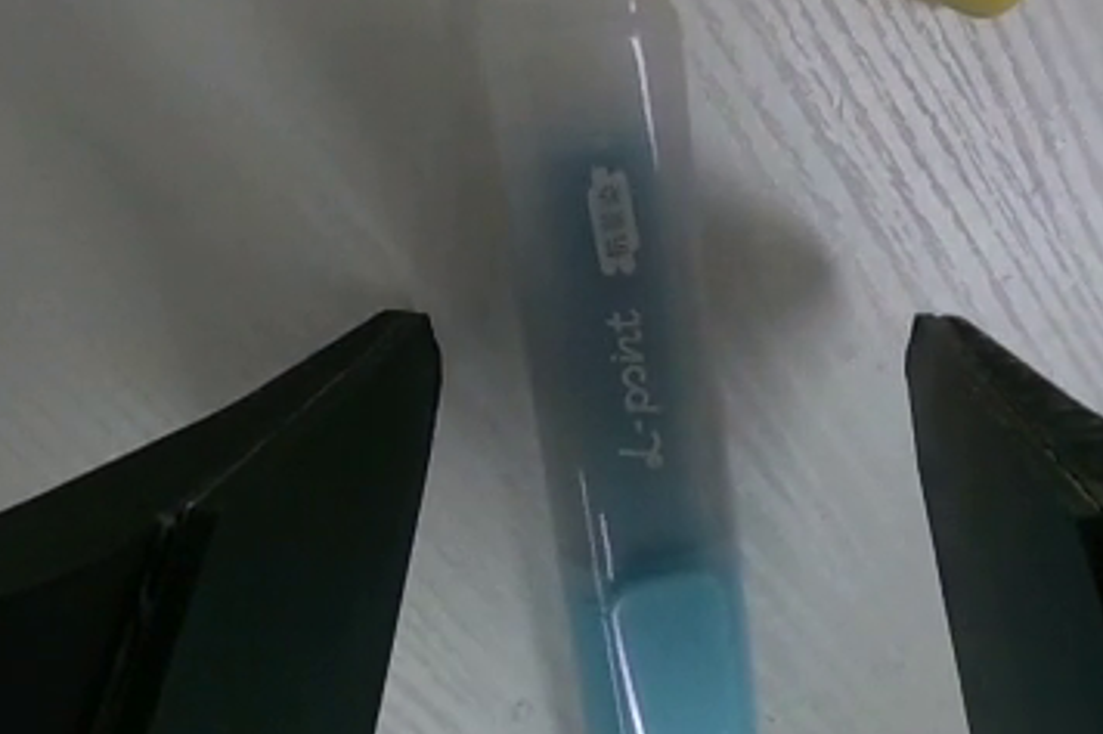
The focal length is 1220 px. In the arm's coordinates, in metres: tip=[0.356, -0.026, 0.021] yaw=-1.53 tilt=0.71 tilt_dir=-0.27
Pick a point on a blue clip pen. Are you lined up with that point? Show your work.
Blue clip pen: pixel (587, 72)
Going straight down, the gripper lands at: (667, 339)
Error right in the image ~ -0.009 m
Error up in the image ~ 0.033 m
Image right, in the arm's axes = (cos(yaw), sin(yaw)) = (cos(-1.53), sin(-1.53)) = (0.041, -0.999)
Image up, in the arm's axes = (-sin(yaw), cos(yaw)) = (0.999, 0.041)
Move = error right * image right + error up * image up = -0.009 * (0.041, -0.999) + 0.033 * (0.999, 0.041) = (0.033, 0.010) m
Goal = tip + move = (0.356, -0.026) + (0.033, 0.010) = (0.389, -0.016) m
Distance to move = sqrt(0.033**2 + 0.010**2) = 0.034 m
Lined up (within 0.02 m)? 0.034 >= 0.02, so no
